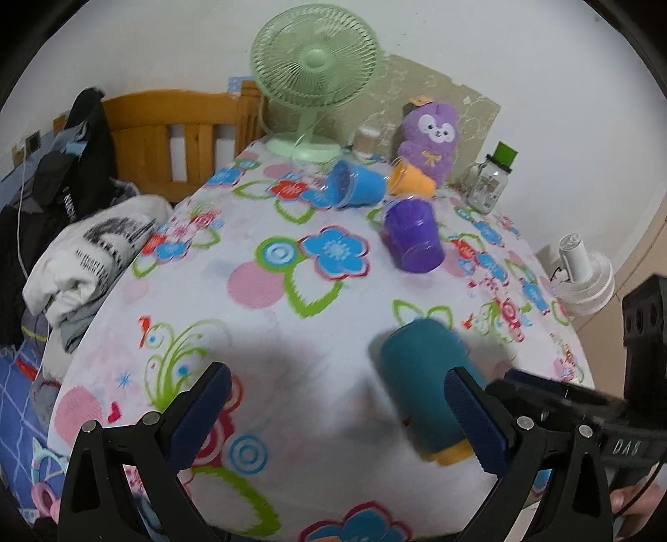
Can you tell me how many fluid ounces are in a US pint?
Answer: There are 16 US fluid ounces in a US pint.
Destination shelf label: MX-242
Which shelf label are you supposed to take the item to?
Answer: The item should go to the shelf labelled MX-242.
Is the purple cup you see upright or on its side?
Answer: On its side.
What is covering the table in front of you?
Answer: A white flower-patterned tablecloth.
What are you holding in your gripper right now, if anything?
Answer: Nothing.
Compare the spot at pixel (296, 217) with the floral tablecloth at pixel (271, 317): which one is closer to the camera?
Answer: the floral tablecloth at pixel (271, 317)
